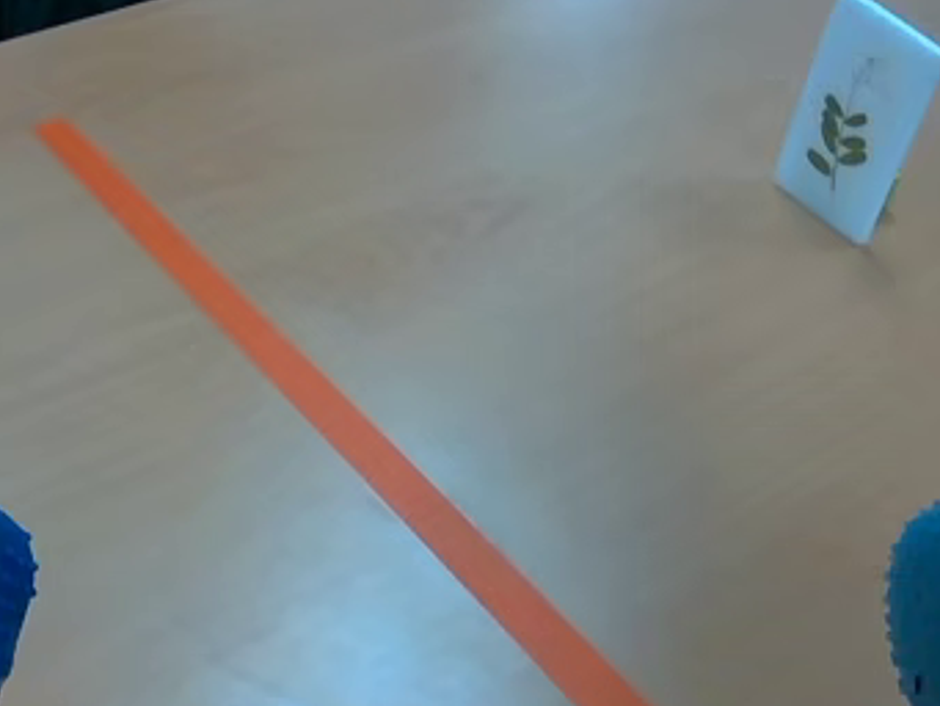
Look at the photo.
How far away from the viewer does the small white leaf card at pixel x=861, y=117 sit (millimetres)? 476
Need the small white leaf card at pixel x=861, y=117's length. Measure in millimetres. 89
